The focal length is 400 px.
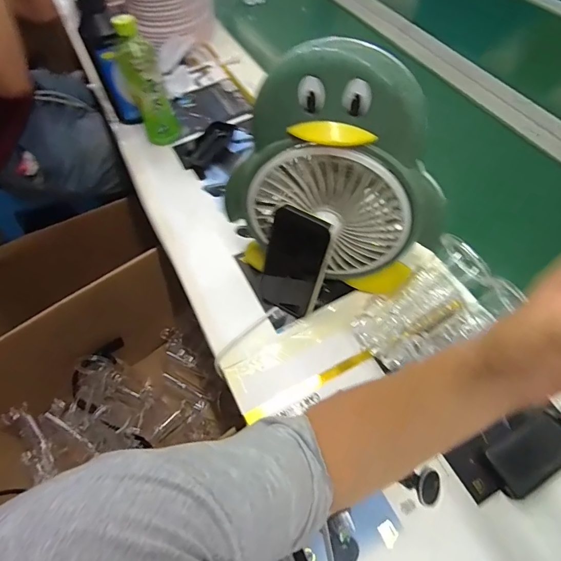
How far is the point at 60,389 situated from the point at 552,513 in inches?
33.27

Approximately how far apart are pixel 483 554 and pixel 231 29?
4.426 feet

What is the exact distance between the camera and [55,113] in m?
1.059

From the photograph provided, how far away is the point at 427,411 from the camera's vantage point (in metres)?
0.276

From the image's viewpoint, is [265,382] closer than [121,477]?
No

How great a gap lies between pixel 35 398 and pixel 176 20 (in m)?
0.843

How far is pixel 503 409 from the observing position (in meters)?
0.257

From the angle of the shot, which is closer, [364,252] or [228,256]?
[364,252]

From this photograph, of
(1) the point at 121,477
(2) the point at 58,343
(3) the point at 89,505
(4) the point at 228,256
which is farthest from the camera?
(2) the point at 58,343

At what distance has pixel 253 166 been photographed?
1.453 ft

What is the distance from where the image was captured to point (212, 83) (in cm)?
85.9

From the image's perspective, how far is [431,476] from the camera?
42.1 centimetres

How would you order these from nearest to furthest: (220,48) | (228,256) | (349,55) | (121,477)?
(121,477) → (349,55) → (228,256) → (220,48)

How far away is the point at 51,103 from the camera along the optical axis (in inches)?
40.80

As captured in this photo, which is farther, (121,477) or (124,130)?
(124,130)

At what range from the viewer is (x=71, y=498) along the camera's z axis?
19.5 centimetres

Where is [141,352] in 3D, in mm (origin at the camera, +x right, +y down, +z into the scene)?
(-335, 173, 966)

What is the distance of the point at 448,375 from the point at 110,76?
0.742m

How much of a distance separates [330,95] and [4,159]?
0.972m

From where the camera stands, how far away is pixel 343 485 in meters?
0.343

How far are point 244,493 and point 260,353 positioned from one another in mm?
254

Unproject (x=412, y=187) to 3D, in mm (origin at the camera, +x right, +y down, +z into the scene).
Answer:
(136, -96, 415)

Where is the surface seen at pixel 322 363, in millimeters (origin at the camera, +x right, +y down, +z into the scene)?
(52, 103, 497)
